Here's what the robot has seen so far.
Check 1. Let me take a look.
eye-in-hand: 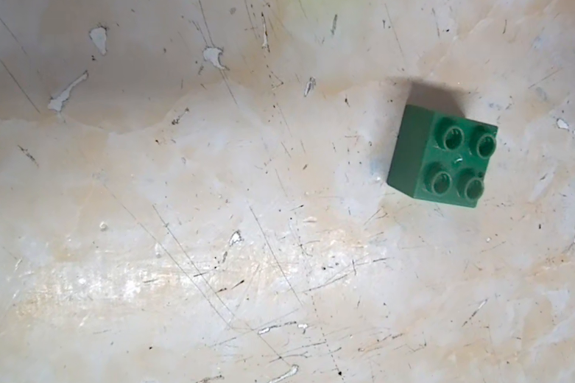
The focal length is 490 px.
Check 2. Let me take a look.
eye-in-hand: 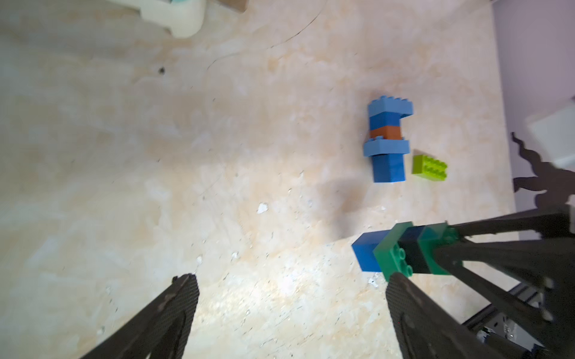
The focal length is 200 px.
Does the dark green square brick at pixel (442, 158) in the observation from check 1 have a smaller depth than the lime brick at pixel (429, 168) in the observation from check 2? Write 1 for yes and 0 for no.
1
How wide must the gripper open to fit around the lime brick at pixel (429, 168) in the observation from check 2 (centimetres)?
3.7
